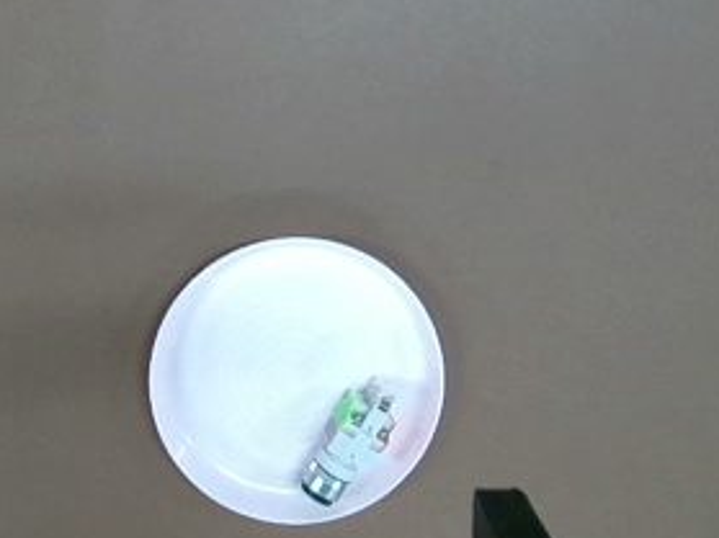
Prompt: distance camera the surface at (668, 163)
Use cm.
Response: around 64.9 cm

Prompt: Say whether the surface at (673, 65) is located less than 30 cm from the camera that shot this.
Response: no

Prompt: How far into the scene is the surface at (534, 32), counting from the camera? Use cm.
Response: around 62.3 cm

Prompt: From the camera, how far is the surface at (622, 284)? Use cm.
Response: around 66.3 cm

Prompt: What's the camera's distance to the surface at (37, 55)? Use cm.
Response: around 59.2 cm

Prompt: Range to the surface at (599, 315)? Use cm.
Response: around 66.5 cm

Prompt: depth of the surface at (81, 325)
Use cm.
Response: around 63.0 cm

